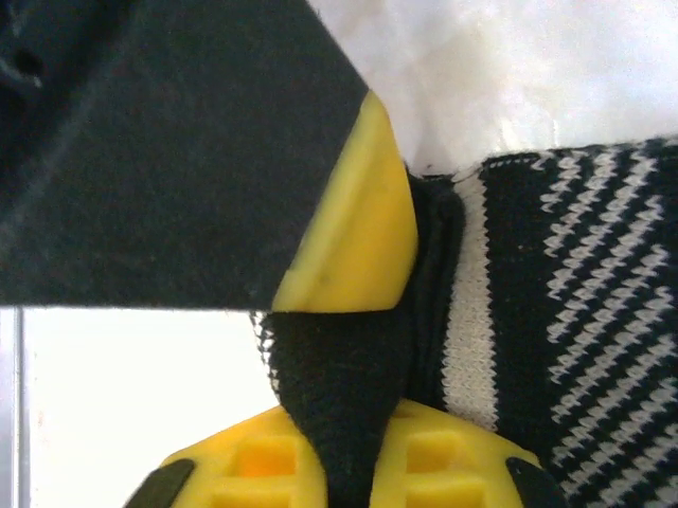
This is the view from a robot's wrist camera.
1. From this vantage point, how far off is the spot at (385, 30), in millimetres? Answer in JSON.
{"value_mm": 119}
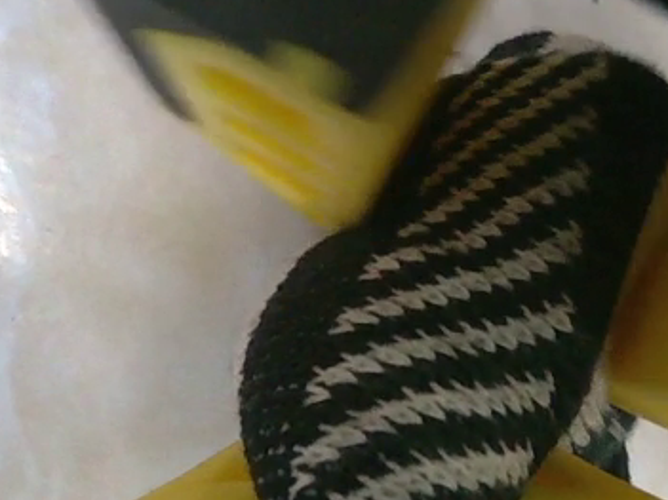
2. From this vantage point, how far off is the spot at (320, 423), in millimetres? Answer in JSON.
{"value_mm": 62}
